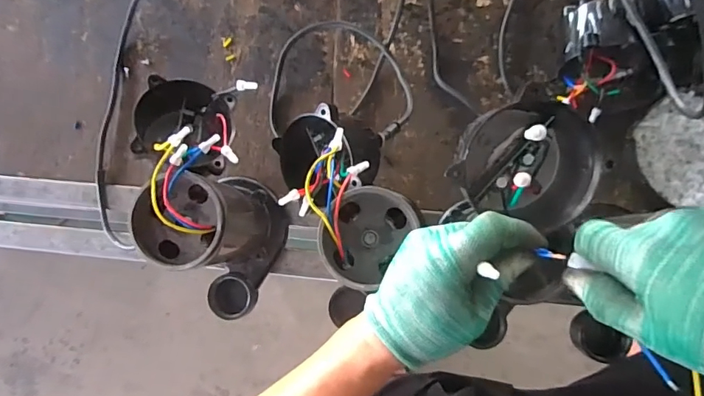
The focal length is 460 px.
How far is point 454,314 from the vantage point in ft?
1.028

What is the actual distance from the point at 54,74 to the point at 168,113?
0.935 ft

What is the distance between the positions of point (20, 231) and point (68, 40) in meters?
0.279

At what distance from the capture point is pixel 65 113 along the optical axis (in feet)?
2.061

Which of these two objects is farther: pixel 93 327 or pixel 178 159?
pixel 93 327

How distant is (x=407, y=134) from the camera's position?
59.8 cm

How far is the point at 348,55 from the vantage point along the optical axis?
24.04 inches

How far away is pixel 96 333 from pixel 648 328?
5.279 feet

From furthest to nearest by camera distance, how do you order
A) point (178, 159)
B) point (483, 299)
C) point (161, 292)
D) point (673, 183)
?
point (161, 292)
point (673, 183)
point (178, 159)
point (483, 299)

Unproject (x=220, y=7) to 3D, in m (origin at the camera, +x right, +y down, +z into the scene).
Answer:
(-0.179, -0.258, 0.629)

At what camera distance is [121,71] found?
629 millimetres

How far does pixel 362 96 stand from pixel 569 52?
0.242m

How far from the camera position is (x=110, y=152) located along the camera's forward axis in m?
0.621

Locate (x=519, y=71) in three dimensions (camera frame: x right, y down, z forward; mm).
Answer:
(210, -159, 593)

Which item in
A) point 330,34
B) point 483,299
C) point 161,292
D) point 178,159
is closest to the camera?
point 483,299

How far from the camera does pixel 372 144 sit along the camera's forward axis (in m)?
0.469

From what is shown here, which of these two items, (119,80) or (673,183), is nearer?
(673,183)

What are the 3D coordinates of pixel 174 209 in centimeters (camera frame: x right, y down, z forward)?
(-16.4, 1.1, 42.0)

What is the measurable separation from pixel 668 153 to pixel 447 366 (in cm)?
92.5

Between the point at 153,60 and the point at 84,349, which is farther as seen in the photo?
the point at 84,349

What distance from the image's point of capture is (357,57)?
60.9cm

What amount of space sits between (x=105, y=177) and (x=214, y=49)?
0.229 m

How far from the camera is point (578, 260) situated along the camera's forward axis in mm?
305
